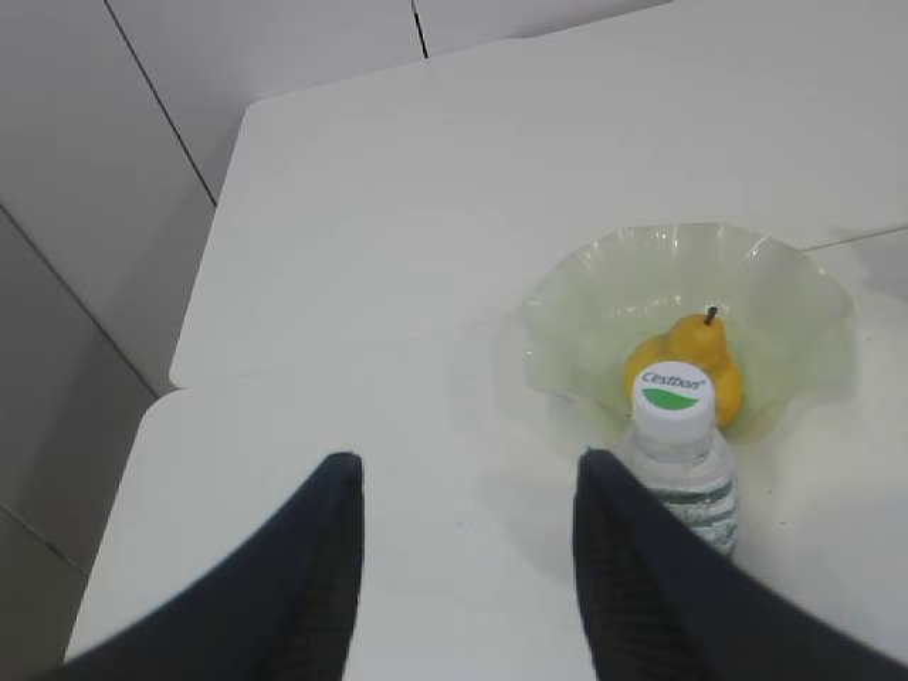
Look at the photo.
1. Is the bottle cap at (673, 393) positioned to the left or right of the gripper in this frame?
Right
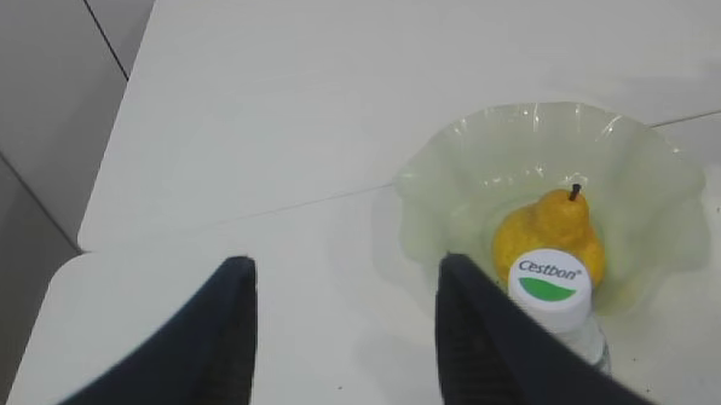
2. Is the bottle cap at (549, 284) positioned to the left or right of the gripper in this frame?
Right
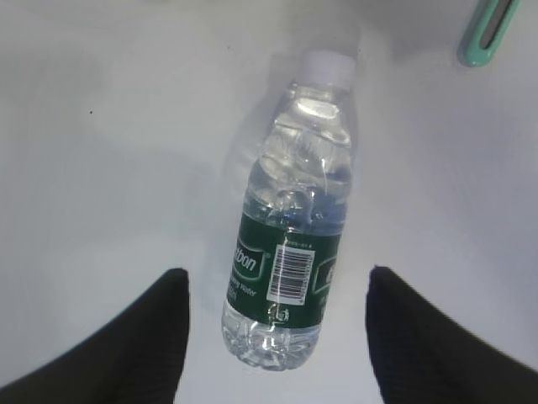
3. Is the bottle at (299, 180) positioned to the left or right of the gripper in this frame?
Right
